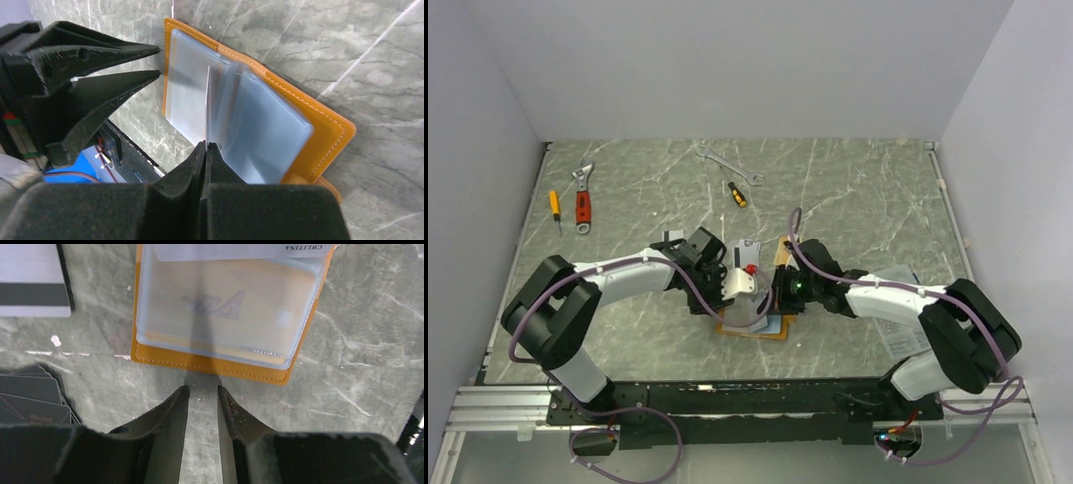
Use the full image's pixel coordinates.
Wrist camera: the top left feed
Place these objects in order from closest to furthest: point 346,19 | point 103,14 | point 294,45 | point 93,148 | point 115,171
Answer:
point 346,19 → point 294,45 → point 103,14 → point 115,171 → point 93,148

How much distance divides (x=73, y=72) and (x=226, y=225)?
146mm

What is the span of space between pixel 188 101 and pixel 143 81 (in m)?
0.049

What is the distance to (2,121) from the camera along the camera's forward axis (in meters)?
0.113

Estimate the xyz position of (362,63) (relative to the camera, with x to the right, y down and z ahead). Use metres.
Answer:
(0.070, -0.027, 0.103)

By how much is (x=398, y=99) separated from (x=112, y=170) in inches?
20.58

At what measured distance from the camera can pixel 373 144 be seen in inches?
4.45

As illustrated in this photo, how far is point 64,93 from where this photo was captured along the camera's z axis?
0.172 m

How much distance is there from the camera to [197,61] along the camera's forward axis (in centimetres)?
16.6

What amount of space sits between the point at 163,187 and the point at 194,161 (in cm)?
3.4

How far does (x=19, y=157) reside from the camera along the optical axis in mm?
123

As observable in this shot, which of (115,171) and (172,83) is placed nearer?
(172,83)

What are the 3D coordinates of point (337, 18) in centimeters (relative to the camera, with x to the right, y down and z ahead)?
(5.9, -4.8, 10.3)

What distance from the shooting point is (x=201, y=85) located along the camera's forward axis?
17.2 cm

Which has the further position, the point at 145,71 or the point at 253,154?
the point at 145,71

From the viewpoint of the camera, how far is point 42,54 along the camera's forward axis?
0.109m

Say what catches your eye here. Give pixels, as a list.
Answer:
- thin clear leaf (208,100)

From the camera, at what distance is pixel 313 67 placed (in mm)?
119
